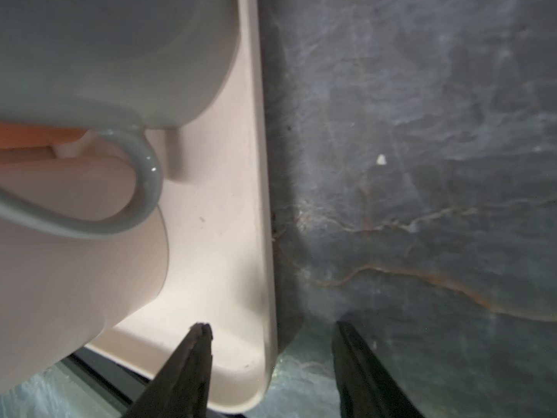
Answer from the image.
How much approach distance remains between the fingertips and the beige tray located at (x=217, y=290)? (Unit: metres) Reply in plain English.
To be level with the beige tray, the gripper must still advance 0.025 m.
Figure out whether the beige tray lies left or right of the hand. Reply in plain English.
The beige tray is positioned to the gripper's left.
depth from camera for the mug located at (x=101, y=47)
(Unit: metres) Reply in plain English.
The estimated depth of the mug located at (x=101, y=47) from the camera is 0.057 m.
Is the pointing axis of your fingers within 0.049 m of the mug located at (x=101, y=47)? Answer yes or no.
no
